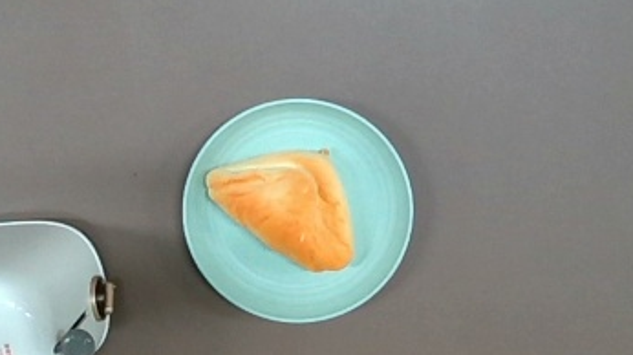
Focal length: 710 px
<question>A tally swapped the sizes of the two items. Which item, the triangular pastry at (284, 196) or the green plate at (240, 266), did it record as the large one?</question>
<answer>the triangular pastry</answer>
<question>If held right in front of the wrist camera, which would block less of the view, the green plate at (240, 266) or the triangular pastry?</question>
<answer>the triangular pastry</answer>
<question>If something struck the toaster on its right as seen in the photo, would the toaster move toward the edge or the middle of the frame?</question>
<answer>the edge</answer>
<question>Would pulling the toaster to the left bring it closer to the centre of the photo?</question>
<answer>no</answer>
<question>If you crop this photo from the bottom edge upward, is the toaster the last of the two to be cut away, compared with the triangular pastry?</question>
<answer>no</answer>
